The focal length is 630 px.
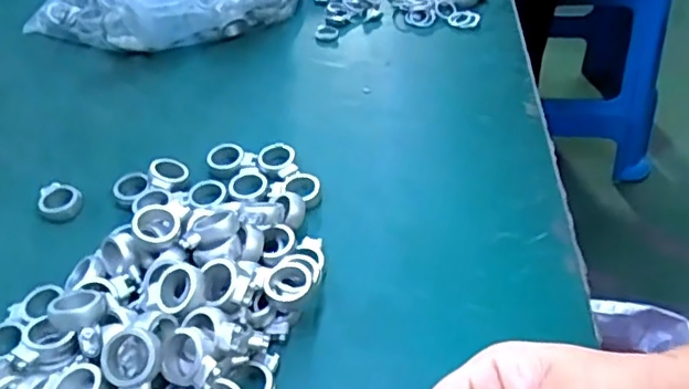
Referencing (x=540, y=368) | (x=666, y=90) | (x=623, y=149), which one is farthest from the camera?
(x=666, y=90)

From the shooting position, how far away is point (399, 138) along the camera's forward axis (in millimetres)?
462

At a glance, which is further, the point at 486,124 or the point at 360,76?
the point at 360,76

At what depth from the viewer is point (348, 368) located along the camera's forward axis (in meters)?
0.329

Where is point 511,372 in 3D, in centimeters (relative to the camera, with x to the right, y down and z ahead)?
(6.8, 7.2, 25.5)

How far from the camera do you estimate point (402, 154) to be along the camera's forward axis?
0.449 metres

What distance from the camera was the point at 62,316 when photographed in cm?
30.9

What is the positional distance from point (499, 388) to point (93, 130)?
0.366 meters

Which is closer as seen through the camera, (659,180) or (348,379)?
(348,379)

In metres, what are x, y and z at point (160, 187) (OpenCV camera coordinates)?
(-0.120, -0.005, 0.410)

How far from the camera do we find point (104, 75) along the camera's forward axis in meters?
0.544

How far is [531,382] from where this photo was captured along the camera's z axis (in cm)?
25.1

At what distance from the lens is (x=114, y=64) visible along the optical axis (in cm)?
55.5

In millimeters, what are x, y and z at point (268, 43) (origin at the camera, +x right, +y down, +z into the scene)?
(-68, -136, 568)

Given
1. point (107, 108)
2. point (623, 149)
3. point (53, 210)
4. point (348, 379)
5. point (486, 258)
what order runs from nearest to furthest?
1. point (348, 379)
2. point (486, 258)
3. point (53, 210)
4. point (107, 108)
5. point (623, 149)

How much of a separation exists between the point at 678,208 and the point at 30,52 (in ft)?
4.153

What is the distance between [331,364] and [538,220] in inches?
6.19

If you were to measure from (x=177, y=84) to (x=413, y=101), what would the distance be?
20.2 cm

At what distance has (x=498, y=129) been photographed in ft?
1.493

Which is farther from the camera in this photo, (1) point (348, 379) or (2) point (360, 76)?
(2) point (360, 76)

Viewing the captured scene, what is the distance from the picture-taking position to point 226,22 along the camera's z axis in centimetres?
55.3

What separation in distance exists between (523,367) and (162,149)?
31.3cm

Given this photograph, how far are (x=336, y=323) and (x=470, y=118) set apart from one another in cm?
19.7
